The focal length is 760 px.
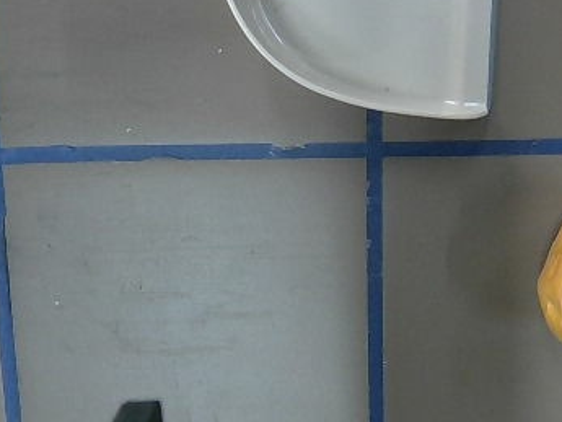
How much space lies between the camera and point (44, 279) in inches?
19.60

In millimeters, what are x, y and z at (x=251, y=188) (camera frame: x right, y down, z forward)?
(-18, -14, 481)

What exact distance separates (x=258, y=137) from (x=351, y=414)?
0.189 meters

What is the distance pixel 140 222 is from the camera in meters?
0.489

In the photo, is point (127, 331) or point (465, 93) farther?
point (127, 331)

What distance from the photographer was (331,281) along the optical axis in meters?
0.483

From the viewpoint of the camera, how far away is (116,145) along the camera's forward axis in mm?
485

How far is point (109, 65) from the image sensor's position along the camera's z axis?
479 mm

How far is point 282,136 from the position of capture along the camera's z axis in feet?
1.561

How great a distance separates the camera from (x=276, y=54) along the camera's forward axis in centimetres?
44.6

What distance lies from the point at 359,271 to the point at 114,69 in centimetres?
19.6

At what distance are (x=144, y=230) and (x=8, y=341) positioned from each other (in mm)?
116

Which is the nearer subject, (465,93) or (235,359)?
(465,93)

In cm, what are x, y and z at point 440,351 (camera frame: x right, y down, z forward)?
(10.3, 9.0, 48.3)

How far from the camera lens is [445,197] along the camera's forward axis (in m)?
0.472

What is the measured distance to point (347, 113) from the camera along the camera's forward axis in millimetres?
471

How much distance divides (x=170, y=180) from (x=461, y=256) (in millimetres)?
190

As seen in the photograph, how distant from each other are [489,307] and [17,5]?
1.137ft

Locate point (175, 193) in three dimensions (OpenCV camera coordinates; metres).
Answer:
(-0.066, -0.011, 0.485)

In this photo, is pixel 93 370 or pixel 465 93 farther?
pixel 93 370

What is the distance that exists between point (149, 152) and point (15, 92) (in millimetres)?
89
